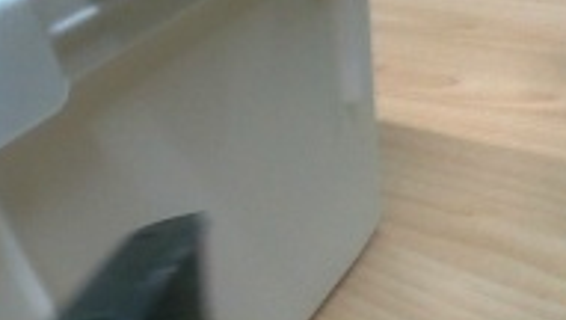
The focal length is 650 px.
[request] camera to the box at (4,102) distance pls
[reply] approx. 9.3 centimetres
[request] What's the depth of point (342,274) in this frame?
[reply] approx. 21.7 centimetres
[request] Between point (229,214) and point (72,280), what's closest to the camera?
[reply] point (72,280)
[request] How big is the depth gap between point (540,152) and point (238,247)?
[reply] approx. 10.2 centimetres
